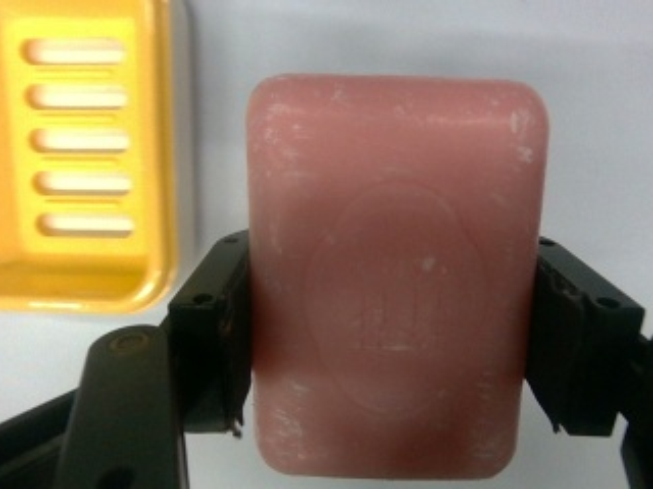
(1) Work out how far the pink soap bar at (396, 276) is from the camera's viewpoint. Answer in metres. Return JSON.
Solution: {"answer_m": 0.068}
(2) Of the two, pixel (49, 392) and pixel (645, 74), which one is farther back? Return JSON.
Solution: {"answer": "pixel (49, 392)"}
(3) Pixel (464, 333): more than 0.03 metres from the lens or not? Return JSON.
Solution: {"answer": true}
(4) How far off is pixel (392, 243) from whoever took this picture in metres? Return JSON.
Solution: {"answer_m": 0.067}
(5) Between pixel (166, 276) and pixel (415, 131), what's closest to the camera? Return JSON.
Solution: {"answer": "pixel (415, 131)"}
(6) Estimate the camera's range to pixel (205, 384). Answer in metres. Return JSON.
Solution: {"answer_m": 0.067}
